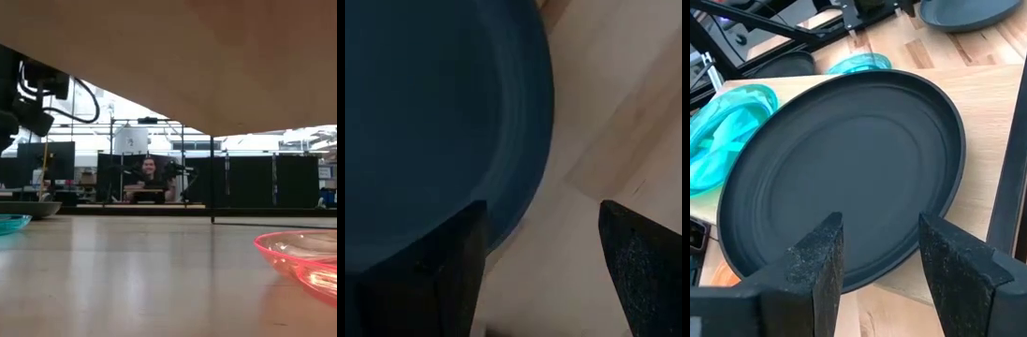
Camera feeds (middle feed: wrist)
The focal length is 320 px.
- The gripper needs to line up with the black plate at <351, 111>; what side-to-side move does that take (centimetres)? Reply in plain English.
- The arm's lateral step to align the jaws with the black plate at <351, 111> is 9.4 cm left.
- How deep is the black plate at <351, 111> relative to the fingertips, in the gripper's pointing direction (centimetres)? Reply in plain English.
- Looking down the gripper's axis, the fingertips are behind the black plate at <351, 111> by 6.0 cm.
